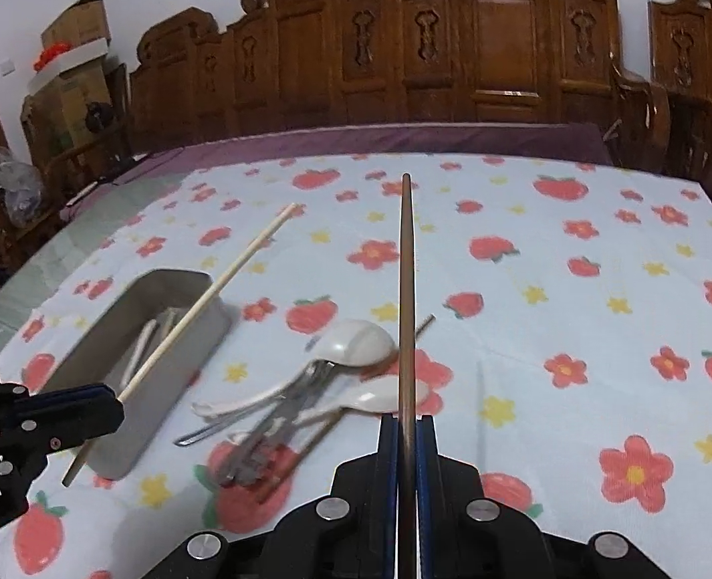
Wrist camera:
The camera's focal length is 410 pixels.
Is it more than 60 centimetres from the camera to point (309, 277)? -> No
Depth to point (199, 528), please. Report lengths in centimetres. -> Maybe 23.4 centimetres.
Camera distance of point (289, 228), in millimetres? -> It's 543 millimetres away.
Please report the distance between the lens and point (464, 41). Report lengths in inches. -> Roughly 42.7 inches.
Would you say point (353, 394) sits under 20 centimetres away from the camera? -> No
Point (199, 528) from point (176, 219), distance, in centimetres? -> Estimated: 56.0 centimetres.
